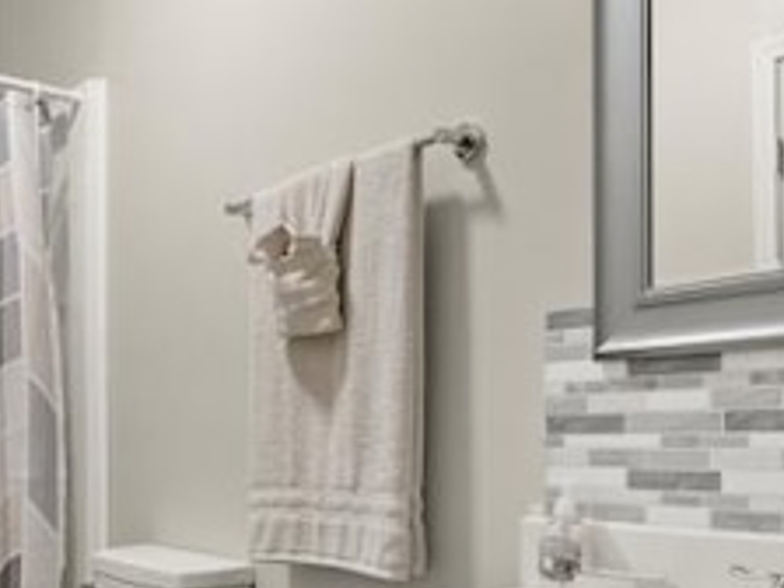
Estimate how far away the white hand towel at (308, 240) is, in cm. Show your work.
Opposite edges: (305, 172), (296, 340)
Real size ~ 27.7 cm
Size in the image = sqrt((305 - 296)**2 + (340 - 172)**2) = 168 px
Focal length ~ 1010 px
Depth = focal length * real size / size in the image = 1010 * 27.7 / 168 = 166.5 cm
